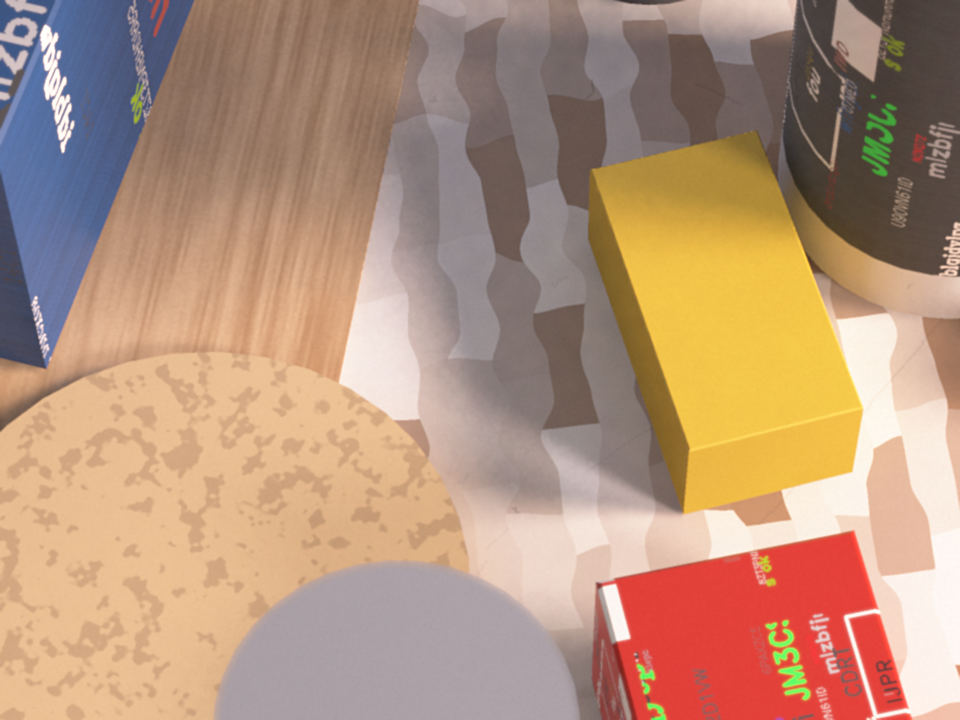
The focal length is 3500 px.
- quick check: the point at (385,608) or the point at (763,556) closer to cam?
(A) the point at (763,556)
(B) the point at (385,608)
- B
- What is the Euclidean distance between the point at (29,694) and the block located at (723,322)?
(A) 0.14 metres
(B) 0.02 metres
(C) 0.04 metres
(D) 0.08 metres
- A
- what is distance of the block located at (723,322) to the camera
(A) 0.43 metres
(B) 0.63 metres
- B
